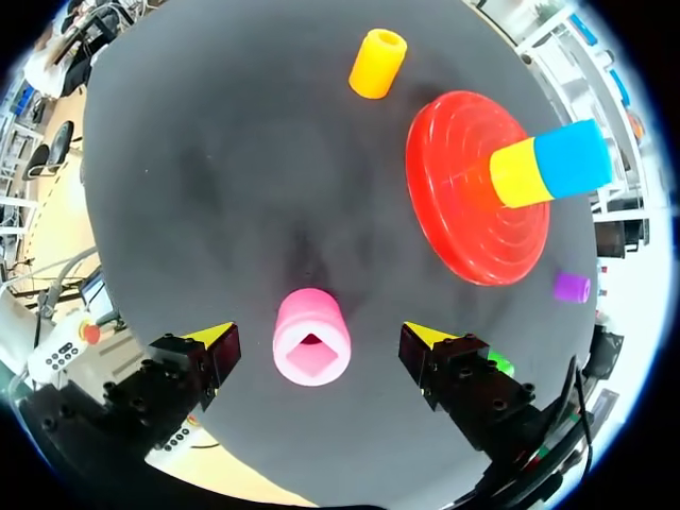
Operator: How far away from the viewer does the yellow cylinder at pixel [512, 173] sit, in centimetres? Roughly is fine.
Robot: ~11 cm
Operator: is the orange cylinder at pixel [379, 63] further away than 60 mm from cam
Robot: yes
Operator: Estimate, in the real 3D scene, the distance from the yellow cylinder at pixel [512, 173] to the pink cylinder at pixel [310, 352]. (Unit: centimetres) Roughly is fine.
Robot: ~16 cm
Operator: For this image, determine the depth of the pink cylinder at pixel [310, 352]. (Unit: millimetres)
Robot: ~87 mm
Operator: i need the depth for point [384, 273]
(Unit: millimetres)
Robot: ~144 mm
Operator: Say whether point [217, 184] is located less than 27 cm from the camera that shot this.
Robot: yes
